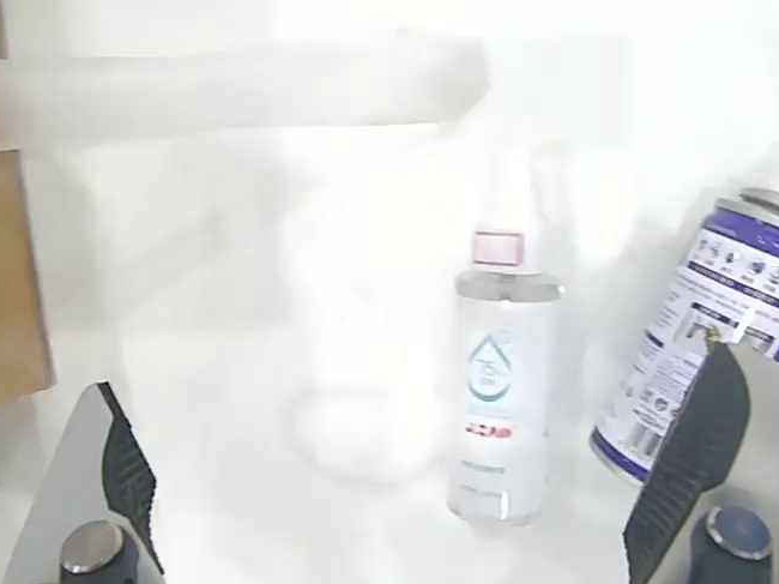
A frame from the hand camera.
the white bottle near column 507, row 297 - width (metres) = 0.036
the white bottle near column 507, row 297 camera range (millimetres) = 200
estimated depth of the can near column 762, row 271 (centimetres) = 16.2
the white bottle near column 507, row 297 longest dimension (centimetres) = 14.1
